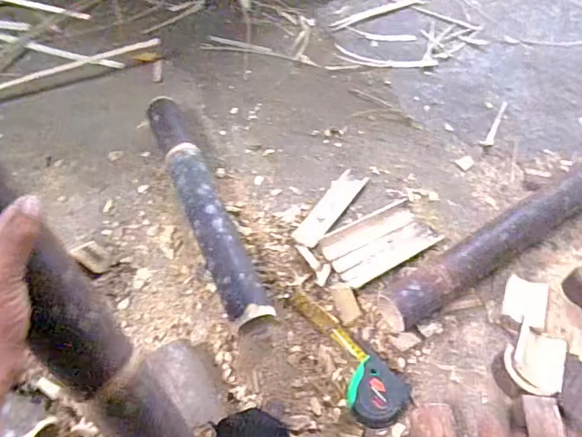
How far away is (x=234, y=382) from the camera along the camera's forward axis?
671 millimetres

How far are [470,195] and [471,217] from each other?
4.8 centimetres

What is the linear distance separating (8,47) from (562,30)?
4.185 feet

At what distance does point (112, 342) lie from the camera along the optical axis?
0.40 meters

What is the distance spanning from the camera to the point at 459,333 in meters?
0.72

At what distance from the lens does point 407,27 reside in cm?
112.7

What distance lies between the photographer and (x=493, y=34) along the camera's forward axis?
1.10 metres

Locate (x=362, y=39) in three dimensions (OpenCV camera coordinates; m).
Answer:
(0.169, -0.421, 1.105)

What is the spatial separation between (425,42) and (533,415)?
825 millimetres

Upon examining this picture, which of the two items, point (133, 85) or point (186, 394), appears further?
point (133, 85)

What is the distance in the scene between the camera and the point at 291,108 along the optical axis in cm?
98.3

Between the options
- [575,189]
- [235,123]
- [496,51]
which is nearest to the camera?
[575,189]

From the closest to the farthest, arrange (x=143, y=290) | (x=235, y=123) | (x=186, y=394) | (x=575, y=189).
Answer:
(x=186, y=394)
(x=143, y=290)
(x=575, y=189)
(x=235, y=123)

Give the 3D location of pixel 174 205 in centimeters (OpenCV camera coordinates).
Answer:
(-20.9, -2.3, 83.2)

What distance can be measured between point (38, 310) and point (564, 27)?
4.156ft

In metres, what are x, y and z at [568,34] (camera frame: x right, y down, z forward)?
(0.656, -0.433, 1.114)

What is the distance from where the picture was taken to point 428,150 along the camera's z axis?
928mm

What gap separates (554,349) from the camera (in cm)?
69.2

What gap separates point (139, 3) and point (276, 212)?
2.314 feet

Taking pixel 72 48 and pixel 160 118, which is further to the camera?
pixel 72 48

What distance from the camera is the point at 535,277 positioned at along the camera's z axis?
77.6 cm

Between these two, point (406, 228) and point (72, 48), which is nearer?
point (406, 228)

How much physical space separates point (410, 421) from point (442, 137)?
1.824ft
